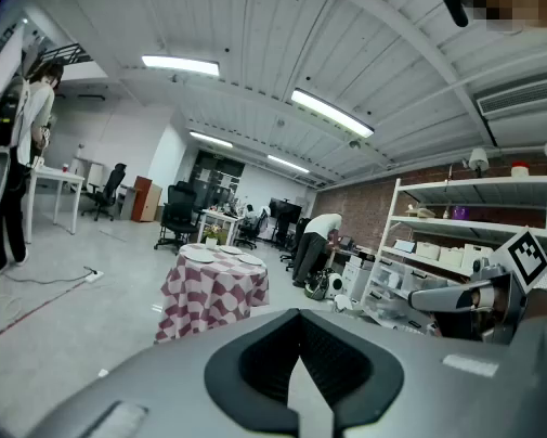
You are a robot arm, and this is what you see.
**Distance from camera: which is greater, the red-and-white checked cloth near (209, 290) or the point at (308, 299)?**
It's the point at (308, 299).

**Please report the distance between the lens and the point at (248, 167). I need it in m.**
About 5.520 meters from the camera.

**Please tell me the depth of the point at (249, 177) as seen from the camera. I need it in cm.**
I'd say 553.6 centimeters.

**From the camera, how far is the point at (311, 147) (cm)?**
Roughly 391.1 centimeters.

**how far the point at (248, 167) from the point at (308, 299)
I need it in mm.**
I'd say 4671 millimeters.

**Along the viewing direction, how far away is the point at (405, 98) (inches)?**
Somewhere near 56.9 inches.

